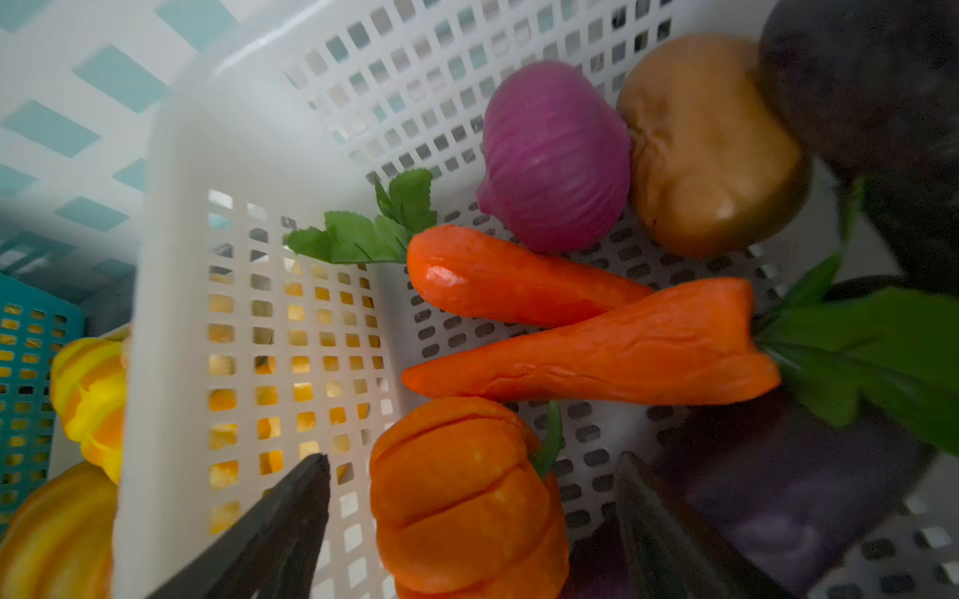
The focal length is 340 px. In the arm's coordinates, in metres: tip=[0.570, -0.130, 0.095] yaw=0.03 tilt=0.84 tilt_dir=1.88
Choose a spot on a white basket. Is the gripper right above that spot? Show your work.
White basket: pixel (344, 92)
Spot straight below the gripper: (471, 475)
Error right in the image ≈ -0.054 m
Error up in the image ≈ 0.142 m
Image right, in the arm's axes = (cos(yaw), sin(yaw)) = (cos(0.03), sin(0.03)) = (1.000, 0.030)
Image up, in the arm's axes = (-sin(yaw), cos(yaw)) = (-0.030, 1.000)
Move = error right · image right + error up · image up = -0.054 · (1.000, 0.030) + 0.142 · (-0.030, 1.000) = (-0.058, 0.140) m
Target = tip + move = (0.570, -0.130) + (-0.058, 0.140) = (0.512, 0.010) m
Length of the move = √((-0.058)² + 0.140²) = 0.152 m
Lined up (within 0.02 m)? 0.152 ≥ 0.02, so no
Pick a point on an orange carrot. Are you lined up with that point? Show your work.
Orange carrot: pixel (481, 277)
Spot straight below the gripper: (471, 475)
Error right in the image ≈ -0.003 m
Error up in the image ≈ 0.067 m
Image right, in the arm's axes = (cos(yaw), sin(yaw)) = (cos(0.03), sin(0.03)) = (1.000, 0.030)
Image up, in the arm's axes = (-sin(yaw), cos(yaw)) = (-0.030, 1.000)
Move = error right · image right + error up · image up = -0.003 · (1.000, 0.030) + 0.067 · (-0.030, 1.000) = (-0.005, 0.067) m
Target = tip + move = (0.570, -0.130) + (-0.005, 0.067) = (0.565, -0.063) m
Length of the move = √((-0.005)² + 0.067²) = 0.067 m
Lined up (within 0.02 m)? 0.067 ≥ 0.02, so no
